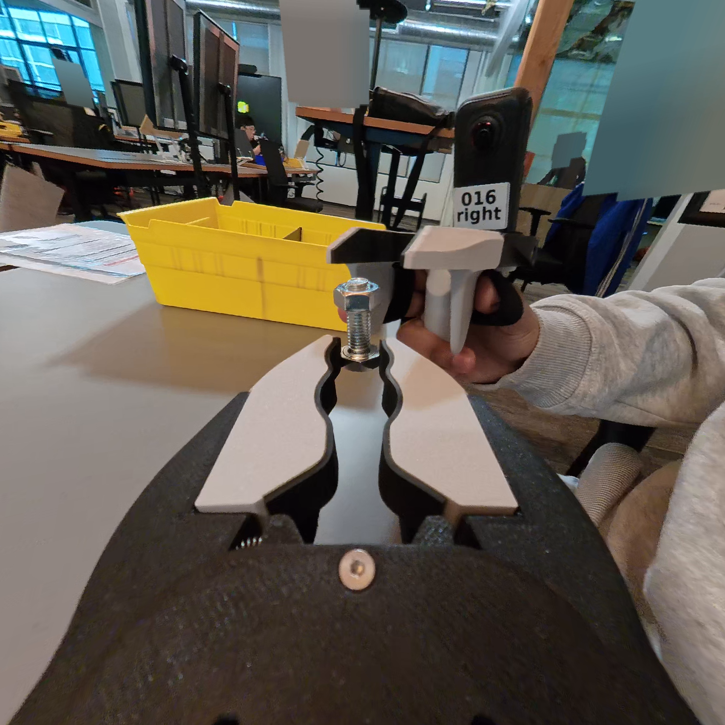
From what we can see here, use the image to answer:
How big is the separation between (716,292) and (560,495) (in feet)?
1.094

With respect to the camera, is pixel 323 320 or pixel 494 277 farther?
pixel 323 320

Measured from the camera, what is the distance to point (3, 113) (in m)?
3.257

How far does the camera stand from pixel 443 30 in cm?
439.8

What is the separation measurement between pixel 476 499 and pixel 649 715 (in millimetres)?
33

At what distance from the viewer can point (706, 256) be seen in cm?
211.9

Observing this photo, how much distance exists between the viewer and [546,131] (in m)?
4.692

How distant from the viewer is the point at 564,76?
4432mm

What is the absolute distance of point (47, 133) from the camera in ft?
7.358

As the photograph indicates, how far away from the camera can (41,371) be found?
0.835 ft

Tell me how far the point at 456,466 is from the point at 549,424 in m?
1.643

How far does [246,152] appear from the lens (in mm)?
3504

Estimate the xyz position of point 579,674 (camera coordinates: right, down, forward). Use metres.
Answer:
(0.028, 0.041, 0.040)

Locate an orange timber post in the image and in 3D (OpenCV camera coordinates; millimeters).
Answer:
[533, 51], at (1109, -2016, 1970)

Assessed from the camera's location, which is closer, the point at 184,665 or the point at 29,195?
the point at 184,665

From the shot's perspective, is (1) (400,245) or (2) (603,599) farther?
(1) (400,245)

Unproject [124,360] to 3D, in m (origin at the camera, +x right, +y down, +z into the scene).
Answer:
(-0.220, -0.002, 0.282)

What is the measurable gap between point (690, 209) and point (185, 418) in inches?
38.01
